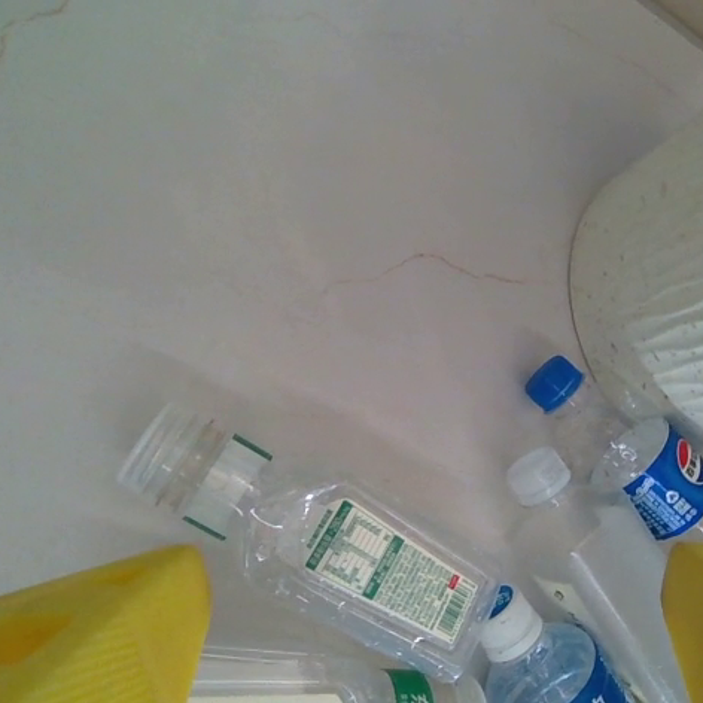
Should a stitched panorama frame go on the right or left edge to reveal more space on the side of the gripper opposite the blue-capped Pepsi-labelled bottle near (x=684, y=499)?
left
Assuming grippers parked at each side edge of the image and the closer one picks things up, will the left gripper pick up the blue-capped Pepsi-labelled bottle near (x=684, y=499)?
no
